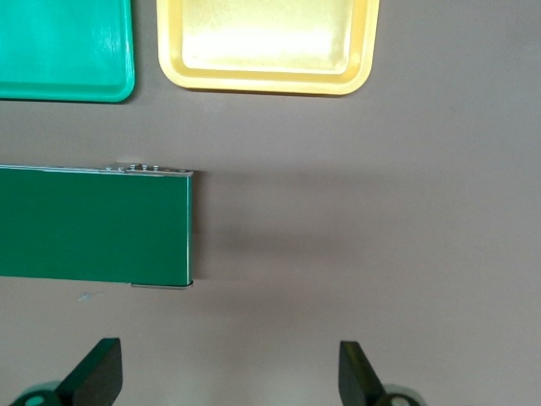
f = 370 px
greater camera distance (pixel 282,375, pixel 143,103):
pixel 282,375
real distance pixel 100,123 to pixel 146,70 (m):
0.10
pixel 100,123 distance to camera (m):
0.51
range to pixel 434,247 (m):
0.56
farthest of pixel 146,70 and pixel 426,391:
pixel 426,391
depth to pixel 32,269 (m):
0.48
